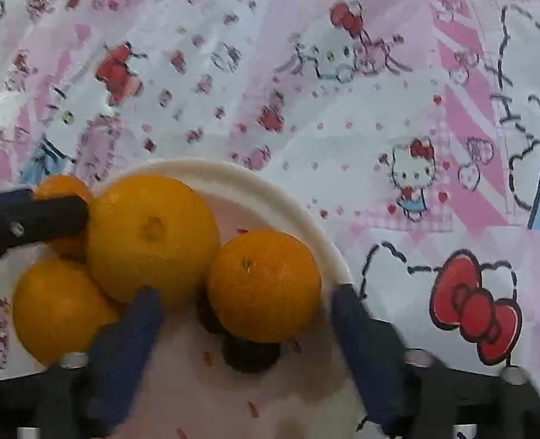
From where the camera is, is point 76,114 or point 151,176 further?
point 76,114

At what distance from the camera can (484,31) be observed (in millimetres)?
151

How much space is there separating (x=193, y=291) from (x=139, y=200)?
1.80 inches

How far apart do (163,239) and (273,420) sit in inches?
3.65

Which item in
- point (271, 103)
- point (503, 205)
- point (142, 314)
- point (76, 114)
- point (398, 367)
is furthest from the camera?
point (76, 114)

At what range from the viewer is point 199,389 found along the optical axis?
0.499ft

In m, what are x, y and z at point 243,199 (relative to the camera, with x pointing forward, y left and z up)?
(0.159, 0.012, 0.009)

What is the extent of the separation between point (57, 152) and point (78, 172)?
31 millimetres

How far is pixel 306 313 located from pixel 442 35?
169mm

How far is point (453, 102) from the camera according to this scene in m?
0.150

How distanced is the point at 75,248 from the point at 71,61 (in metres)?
0.206

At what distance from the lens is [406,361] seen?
7.3cm

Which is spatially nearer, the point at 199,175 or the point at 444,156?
the point at 444,156

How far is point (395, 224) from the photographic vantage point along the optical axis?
14.6 centimetres

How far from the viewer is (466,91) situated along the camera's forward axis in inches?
5.84

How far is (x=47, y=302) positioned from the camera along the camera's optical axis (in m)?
0.126

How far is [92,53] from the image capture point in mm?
247

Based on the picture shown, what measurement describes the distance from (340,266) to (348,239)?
0.023m

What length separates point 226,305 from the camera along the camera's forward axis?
0.400 feet

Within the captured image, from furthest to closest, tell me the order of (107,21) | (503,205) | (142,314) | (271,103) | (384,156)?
(107,21) → (271,103) → (384,156) → (503,205) → (142,314)

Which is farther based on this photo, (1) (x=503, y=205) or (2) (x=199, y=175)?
(2) (x=199, y=175)

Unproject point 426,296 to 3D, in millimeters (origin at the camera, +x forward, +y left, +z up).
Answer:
(128, -64, -31)

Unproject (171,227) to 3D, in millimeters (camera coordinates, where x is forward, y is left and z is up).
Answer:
(137, 40, -4)
